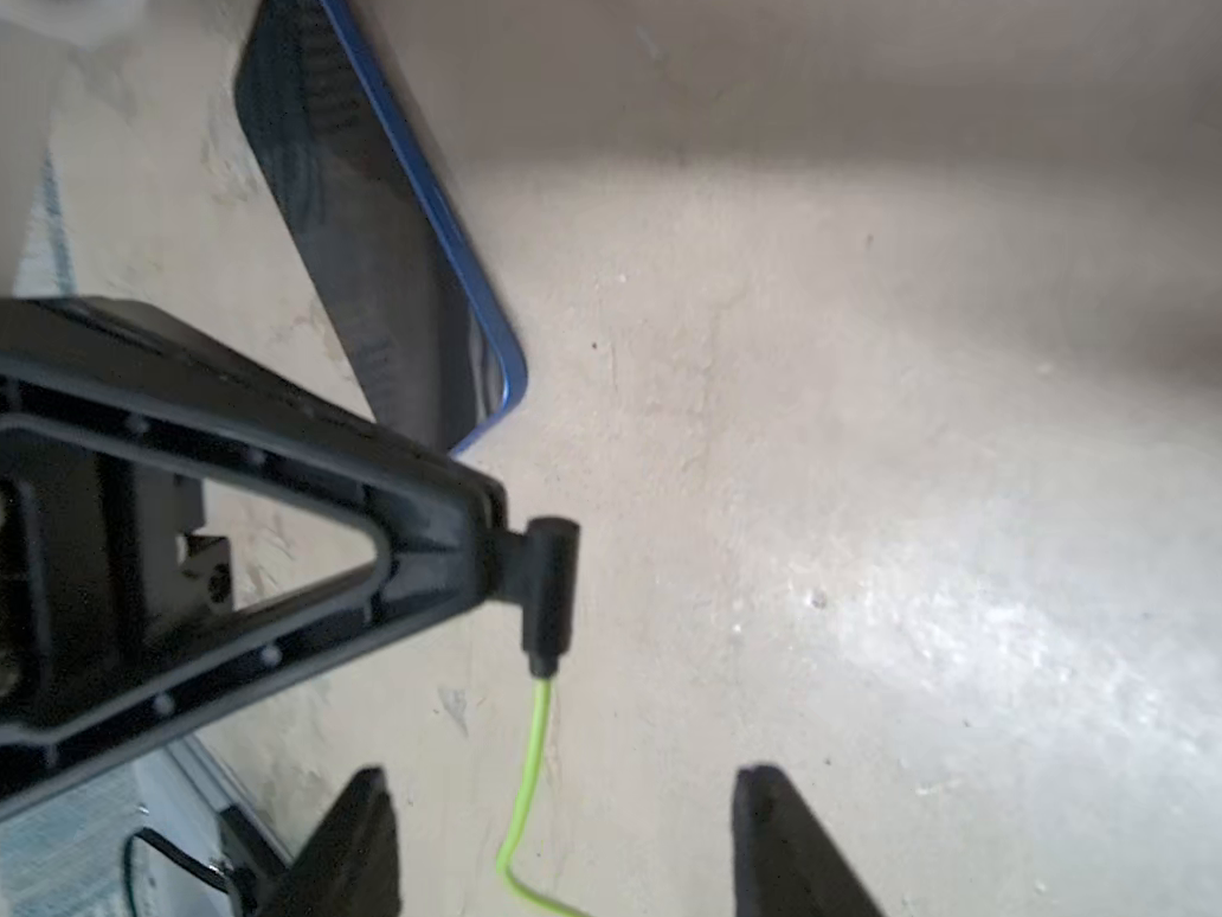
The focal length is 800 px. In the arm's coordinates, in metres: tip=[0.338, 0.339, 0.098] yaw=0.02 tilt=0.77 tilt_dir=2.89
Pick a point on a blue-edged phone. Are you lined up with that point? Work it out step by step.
Blue-edged phone: pixel (425, 333)
Spot straight below the gripper: (879, 554)
Error right in the image ≈ -0.136 m
Error up in the image ≈ 0.021 m
Image right, in the arm's axes = (cos(yaw), sin(yaw)) = (cos(0.02), sin(0.02)) = (1.000, 0.020)
Image up, in the arm's axes = (-sin(yaw), cos(yaw)) = (-0.020, 1.000)
Move = error right × image right + error up × image up = -0.136 × (1.000, 0.020) + 0.021 × (-0.020, 1.000) = (-0.136, 0.018) m
New position = tip + move = (0.338, 0.339) + (-0.136, 0.018) = (0.202, 0.357) m
Length of the move = √((-0.136)² + 0.018²) = 0.137 m
Lined up (within 0.02 m)? 0.137 ≥ 0.02, so no
